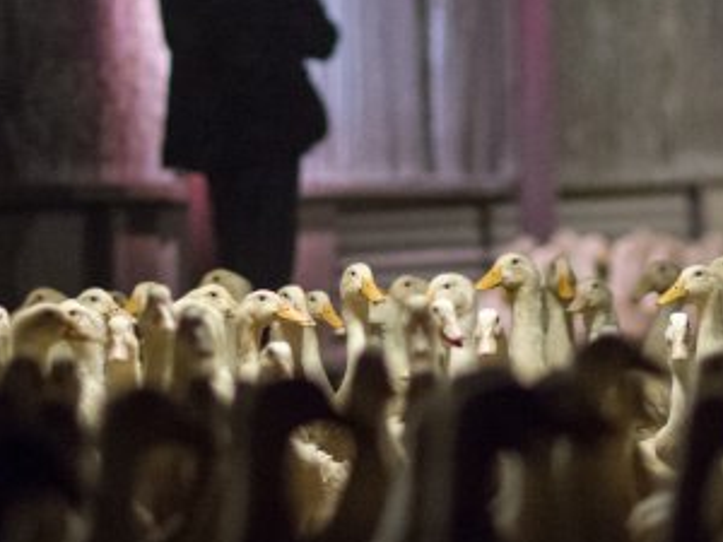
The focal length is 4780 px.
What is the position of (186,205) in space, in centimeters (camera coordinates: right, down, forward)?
(-100, -37, 2750)

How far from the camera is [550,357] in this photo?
16.7 metres

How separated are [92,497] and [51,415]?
0.98 ft

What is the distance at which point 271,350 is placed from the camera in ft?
49.1

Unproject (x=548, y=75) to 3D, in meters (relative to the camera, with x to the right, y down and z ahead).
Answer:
(1.26, -1.32, 32.24)

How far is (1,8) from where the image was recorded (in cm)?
2561

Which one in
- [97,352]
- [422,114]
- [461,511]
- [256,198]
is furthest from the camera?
[422,114]

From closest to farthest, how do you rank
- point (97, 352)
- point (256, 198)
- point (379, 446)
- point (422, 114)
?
point (379, 446)
point (97, 352)
point (256, 198)
point (422, 114)

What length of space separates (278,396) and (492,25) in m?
21.4

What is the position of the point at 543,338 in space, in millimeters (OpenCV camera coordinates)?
(638, 237, 16758)

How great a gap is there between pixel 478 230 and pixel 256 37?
984cm

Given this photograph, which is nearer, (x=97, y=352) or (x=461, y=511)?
(x=461, y=511)

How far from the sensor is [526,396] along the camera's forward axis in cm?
1028

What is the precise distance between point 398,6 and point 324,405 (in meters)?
19.7

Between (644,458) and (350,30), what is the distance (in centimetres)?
1620

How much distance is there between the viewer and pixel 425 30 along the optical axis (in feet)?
102

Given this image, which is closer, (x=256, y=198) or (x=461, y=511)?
(x=461, y=511)

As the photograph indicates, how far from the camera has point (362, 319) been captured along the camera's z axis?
1695cm

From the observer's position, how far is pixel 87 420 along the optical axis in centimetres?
1407

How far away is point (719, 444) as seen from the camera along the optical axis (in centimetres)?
1068

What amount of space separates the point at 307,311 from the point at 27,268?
943cm

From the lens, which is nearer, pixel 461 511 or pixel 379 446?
pixel 461 511

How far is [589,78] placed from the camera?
3417 cm
